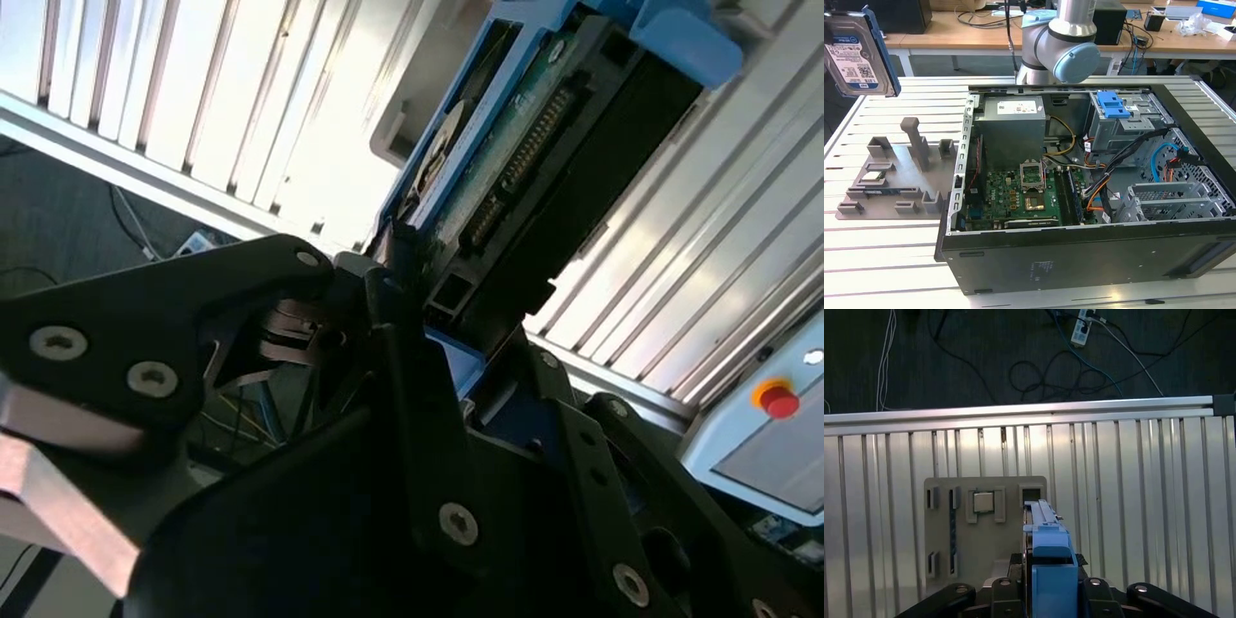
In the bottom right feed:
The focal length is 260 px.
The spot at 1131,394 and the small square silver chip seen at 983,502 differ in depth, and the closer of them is the small square silver chip seen at 983,502.
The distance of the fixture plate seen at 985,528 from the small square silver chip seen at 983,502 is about 4.6 cm.
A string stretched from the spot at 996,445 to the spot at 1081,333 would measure 110.5 cm.
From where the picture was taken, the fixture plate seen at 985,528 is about 43.1 cm away.
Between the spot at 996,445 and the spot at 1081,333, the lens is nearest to the spot at 996,445.
